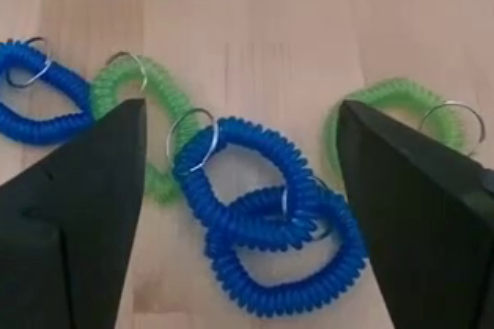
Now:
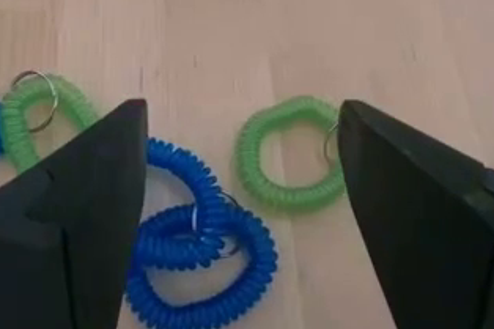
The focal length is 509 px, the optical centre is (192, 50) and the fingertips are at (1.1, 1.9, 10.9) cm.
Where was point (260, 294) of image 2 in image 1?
[353, 280]
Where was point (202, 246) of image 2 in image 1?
[293, 228]
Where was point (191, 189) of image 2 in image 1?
[281, 171]
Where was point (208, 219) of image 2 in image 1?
[299, 201]
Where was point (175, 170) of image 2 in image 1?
[264, 152]
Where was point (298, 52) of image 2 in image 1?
[389, 35]
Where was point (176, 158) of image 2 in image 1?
[266, 139]
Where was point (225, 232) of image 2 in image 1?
[317, 215]
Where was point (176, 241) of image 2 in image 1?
[267, 222]
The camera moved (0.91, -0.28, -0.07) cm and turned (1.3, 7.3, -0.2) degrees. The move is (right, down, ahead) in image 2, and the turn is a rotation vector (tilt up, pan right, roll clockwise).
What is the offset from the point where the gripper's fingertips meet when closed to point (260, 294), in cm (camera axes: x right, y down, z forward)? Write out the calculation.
Same point in image 1: (353, 280)
Lens distortion: small
Corrected for the turn = (353, 280) rotated by (-1.3, -7.3, 0.2) degrees = (285, 287)
Shift in x = 285 - 260 = 25 px
Pixels from centre = 285 - 192 = 93 px
Depth = (focal length · move right - pixels from centre · move ahead) / shift = (509 · 0.91 - 93 · (-0.07)) / 25 = (463.19 - (-6.51)) / 25 = 469.7 / 25 = 18.8 cm
Right of the camera = (x - centre x) · depth / focal length = (260 - 192) · 18.8 / 509 = 2.5 cm
Down from the camera = (y - centre y) · depth / focal length = (294 - 50) · 18.8 / 509 = 9.0 cm
From the fingertips = (right, down, depth) - fingertips = (2.5, 9.0, 18.8) - (1.1, 1.9, 10.9) = (1.4, 7.1, 7.9) cm
Between the fingers? no
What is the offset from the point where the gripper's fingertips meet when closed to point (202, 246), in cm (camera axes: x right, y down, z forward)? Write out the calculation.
Same point in image 1: (293, 228)
Lens distortion: small
Corrected for the turn = (293, 228) rotated by (-1.3, -7.3, 0.2) degrees = (227, 238)
Shift in x = 227 - 202 = 25 px
Pixels from centre = 227 - 192 = 35 px
Depth = (focal length · move right - pixels from centre · move ahead) / shift = (509 · 0.91 - 35 · (-0.07)) / 25 = (463.19 - (-2.45)) / 25 = 465.64 / 25 = 18.6 cm
Right of the camera = (x - centre x) · depth / focal length = (202 - 192) · 18.6 / 509 = 0.4 cm
Down from the camera = (y - centre y) · depth / focal length = (246 - 50) · 18.6 / 509 = 7.2 cm
From the fingertips = (right, down, depth) - fingertips = (0.4, 7.2, 18.6) - (1.1, 1.9, 10.9) = (-0.7, 5.3, 7.7) cm
Between the fingers? no
